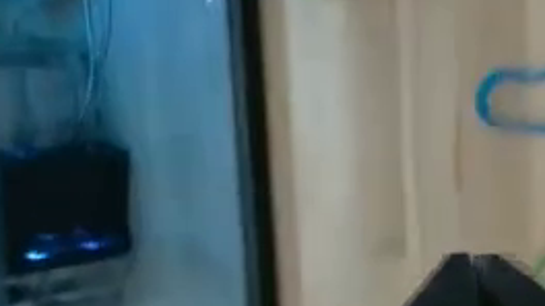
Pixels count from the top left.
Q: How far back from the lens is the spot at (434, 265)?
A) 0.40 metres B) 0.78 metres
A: A
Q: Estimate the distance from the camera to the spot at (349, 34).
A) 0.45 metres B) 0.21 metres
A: A
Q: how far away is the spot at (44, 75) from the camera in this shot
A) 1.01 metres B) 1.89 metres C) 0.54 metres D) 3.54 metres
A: B
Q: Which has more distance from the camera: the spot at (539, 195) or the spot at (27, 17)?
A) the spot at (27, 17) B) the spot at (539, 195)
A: A
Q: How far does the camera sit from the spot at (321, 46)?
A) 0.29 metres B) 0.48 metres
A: B
